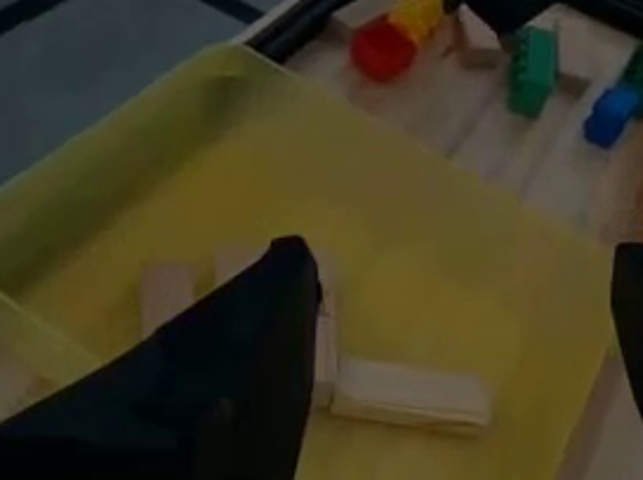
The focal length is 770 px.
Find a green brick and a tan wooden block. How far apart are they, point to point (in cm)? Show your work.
Green brick: at (531, 76), depth ≈ 52.2 cm
Tan wooden block: at (399, 394), depth ≈ 34.9 cm
Gap in the image plane ≈ 18.5 cm
Depth gap = 52.2 − 34.9 = 17.3 cm
Total distance = √(gap in the image plane² + depth gap²) = √(18.5² + 17.3²) = 25.3 cm
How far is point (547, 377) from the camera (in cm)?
39.1
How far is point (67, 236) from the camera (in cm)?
37.2
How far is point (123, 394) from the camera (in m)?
0.063
